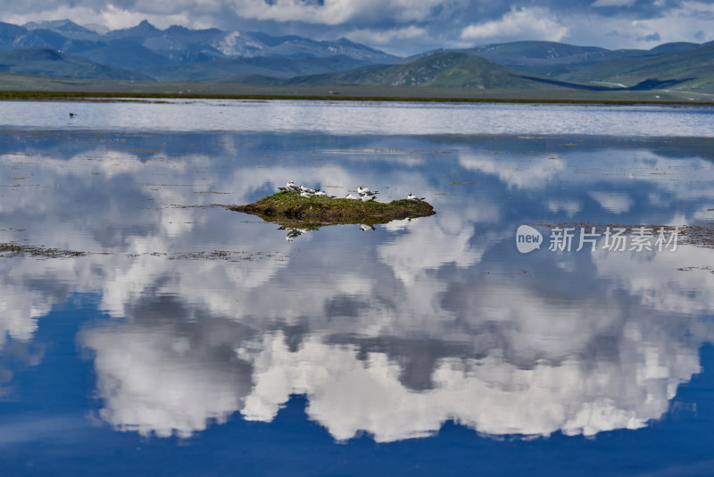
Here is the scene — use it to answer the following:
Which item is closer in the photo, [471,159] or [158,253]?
[158,253]

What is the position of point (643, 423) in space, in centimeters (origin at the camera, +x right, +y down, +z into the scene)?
(488, 316, 1325)

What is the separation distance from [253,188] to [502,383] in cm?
3296

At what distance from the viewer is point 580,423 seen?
13.2 metres

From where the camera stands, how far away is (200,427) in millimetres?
12820

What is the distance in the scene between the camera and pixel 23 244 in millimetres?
27641

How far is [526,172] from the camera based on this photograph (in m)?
57.8

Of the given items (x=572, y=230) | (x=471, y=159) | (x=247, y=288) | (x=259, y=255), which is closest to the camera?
(x=247, y=288)

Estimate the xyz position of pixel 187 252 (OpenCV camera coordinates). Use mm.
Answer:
(-5833, 477, 26797)

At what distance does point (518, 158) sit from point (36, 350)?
5936 centimetres

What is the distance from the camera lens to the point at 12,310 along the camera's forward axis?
19.3m

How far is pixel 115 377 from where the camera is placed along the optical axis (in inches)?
584

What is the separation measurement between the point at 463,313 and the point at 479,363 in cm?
368

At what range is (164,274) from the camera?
23234mm

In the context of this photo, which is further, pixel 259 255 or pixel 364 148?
pixel 364 148

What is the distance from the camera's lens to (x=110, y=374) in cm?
1495

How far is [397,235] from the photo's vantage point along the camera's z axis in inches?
1230

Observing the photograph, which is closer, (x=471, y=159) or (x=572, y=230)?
(x=572, y=230)

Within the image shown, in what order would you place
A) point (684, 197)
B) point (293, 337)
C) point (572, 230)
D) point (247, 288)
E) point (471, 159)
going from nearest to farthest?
point (293, 337) → point (247, 288) → point (572, 230) → point (684, 197) → point (471, 159)

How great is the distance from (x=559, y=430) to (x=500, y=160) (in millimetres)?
57297

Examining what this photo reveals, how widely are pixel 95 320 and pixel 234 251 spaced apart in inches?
351

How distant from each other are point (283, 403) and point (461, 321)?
20.9 feet

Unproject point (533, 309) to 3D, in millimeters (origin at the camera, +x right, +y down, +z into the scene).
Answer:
(4491, 1808, 19797)
